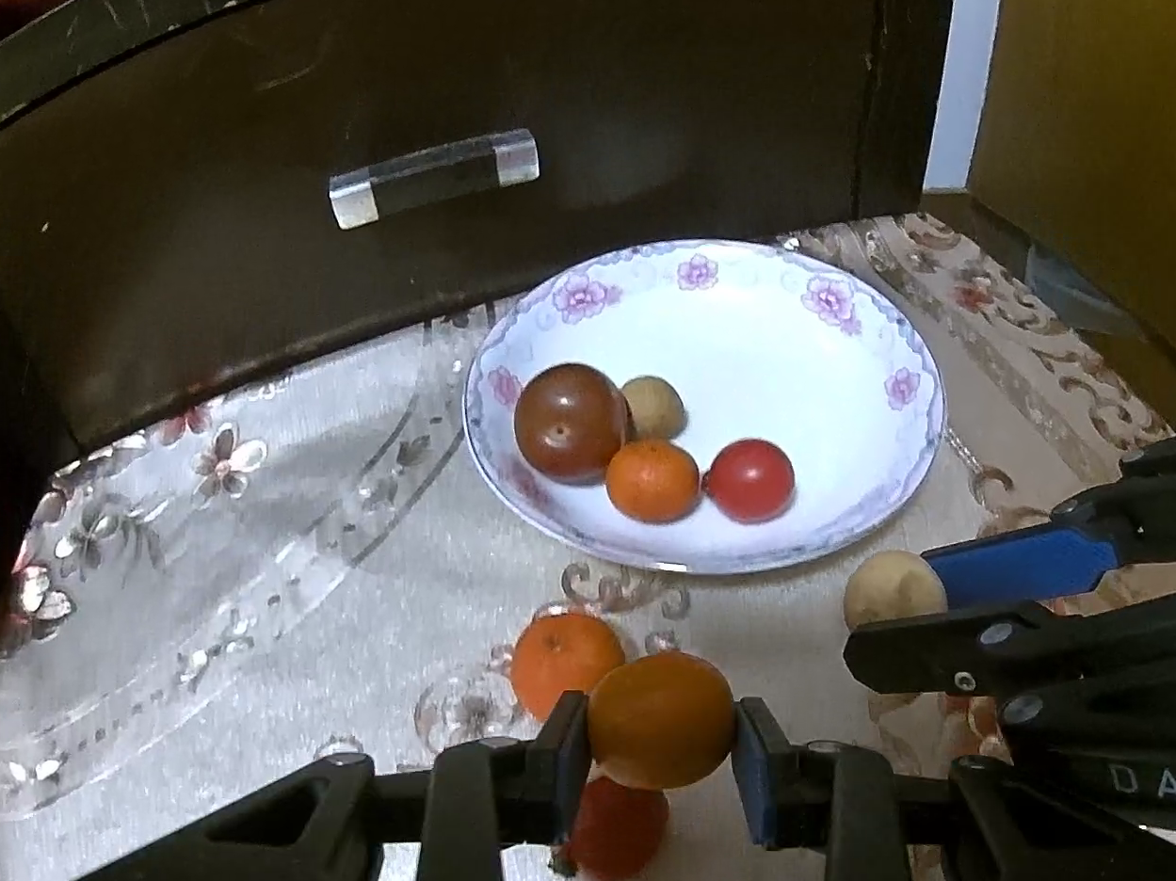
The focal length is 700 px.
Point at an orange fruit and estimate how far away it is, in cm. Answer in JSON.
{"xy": [664, 712], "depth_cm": 13.8}
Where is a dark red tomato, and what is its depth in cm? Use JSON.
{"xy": [748, 478], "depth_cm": 23.0}
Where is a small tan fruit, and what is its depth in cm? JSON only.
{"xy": [658, 414], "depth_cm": 25.7}
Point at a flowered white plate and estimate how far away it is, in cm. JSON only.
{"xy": [779, 346], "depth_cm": 29.9}
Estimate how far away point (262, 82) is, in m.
0.202
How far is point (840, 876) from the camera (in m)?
0.068
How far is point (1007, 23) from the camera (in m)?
0.622
